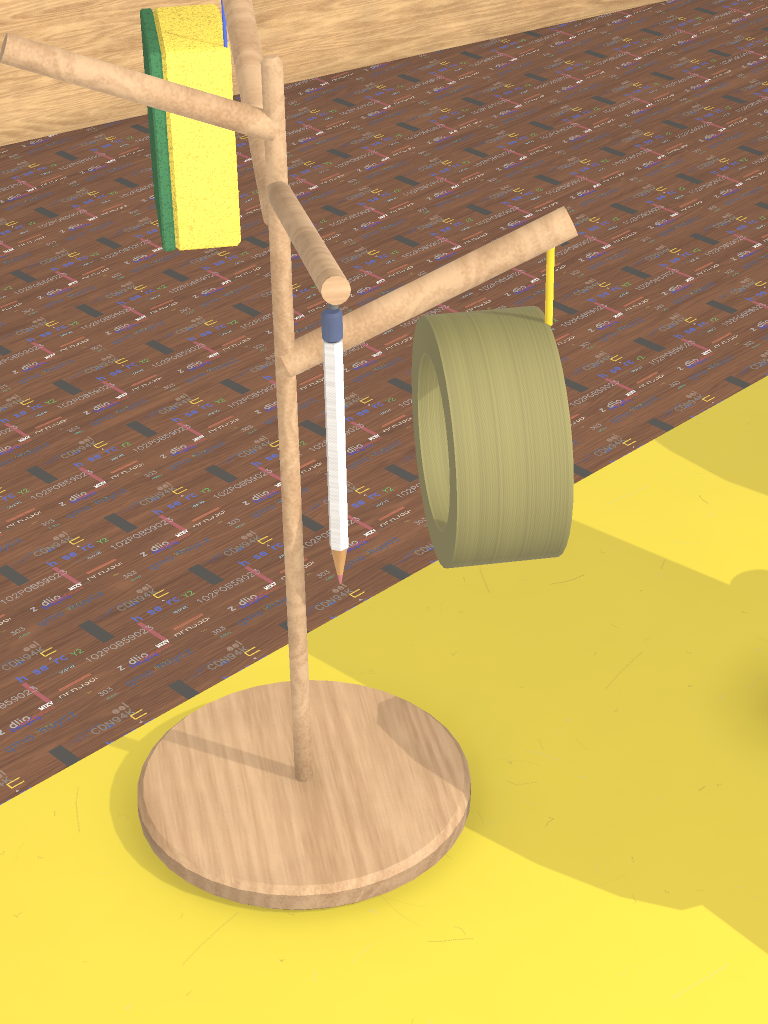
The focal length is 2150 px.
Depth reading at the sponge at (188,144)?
The camera is 100.2 cm from the sponge at (188,144).
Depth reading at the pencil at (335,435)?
The camera is 72.6 cm from the pencil at (335,435).
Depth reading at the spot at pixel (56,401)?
The camera is 299.3 cm from the spot at pixel (56,401).
